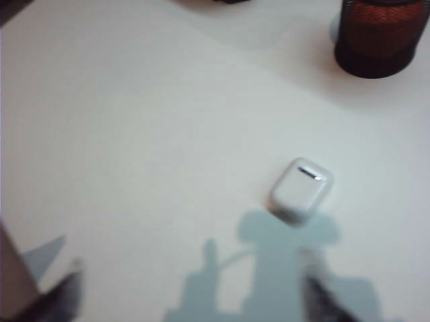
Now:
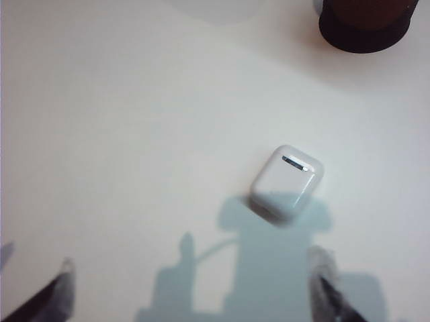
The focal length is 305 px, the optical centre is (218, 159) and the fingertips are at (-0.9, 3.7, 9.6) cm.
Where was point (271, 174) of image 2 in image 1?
[288, 182]
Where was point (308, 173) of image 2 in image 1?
[320, 182]
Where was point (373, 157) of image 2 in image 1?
[378, 169]
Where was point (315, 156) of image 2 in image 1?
[326, 167]
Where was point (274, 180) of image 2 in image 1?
[290, 187]
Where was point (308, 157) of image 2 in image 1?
[320, 169]
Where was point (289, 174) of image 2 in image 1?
[304, 182]
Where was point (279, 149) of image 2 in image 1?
[295, 161]
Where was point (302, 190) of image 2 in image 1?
[314, 196]
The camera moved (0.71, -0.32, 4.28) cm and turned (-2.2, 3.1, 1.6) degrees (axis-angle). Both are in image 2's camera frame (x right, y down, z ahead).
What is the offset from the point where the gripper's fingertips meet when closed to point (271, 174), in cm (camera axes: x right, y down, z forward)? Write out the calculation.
Match in image 1: (288, 182)
Lens distortion: small
With the camera's turn undone = (288, 182) rotated by (2.2, -3.1, -1.6) degrees = (271, 168)
Disparity in y = 168 - 174 = -6 px, too small to triangulate
Depth ≈ 23.8 cm
Right of the camera = (x - centre x) × depth / focal length = (271 - 218) × 23.8 / 305 = 4.1 cm
Down from the camera = (y - centre y) × depth / focal length = (174 - 159) × 23.8 / 305 = 1.2 cm
Offset = (right, down, depth) - fingertips = (4.1, 1.2, 23.8) - (-0.9, 3.7, 9.6) = (5.0, -2.5, 14.2) cm
If I closed now, would that point be between the fingertips? no
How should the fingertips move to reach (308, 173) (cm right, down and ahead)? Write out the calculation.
Match in image 1: (320, 182)
Lens distortion: small
With the camera's turn undone = (320, 182) rotated by (2.2, -3.1, -1.6) degrees = (302, 167)
Disparity in x = 302 - 308 = -6 px, too small to triangulate
Depth ≈ 23.2 cm
Right of the camera = (x - centre x) × depth / focal length = (308 - 218) × 23.2 / 305 = 6.8 cm
Down from the camera = (y - centre y) × depth / focal length = (173 - 159) × 23.2 / 305 = 1.1 cm
Offset = (right, down, depth) - fingertips = (6.8, 1.1, 23.2) - (-0.9, 3.7, 9.6) = (7.7, -2.6, 13.6) cm
If I closed now, would that point be between the fingertips? no
